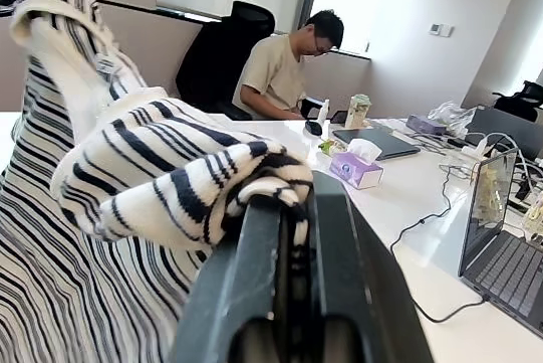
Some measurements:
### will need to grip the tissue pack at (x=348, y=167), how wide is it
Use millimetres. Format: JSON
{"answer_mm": 81}

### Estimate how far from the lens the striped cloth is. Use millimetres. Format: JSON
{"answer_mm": 94}

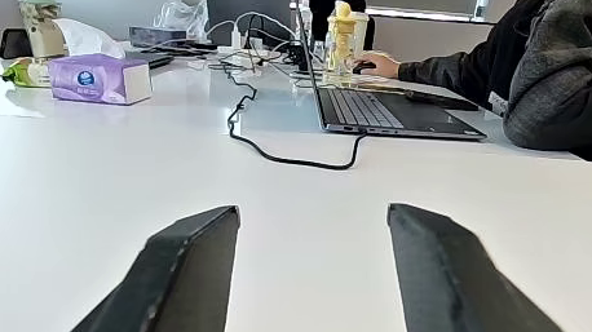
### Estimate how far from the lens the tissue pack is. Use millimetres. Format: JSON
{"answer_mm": 647}

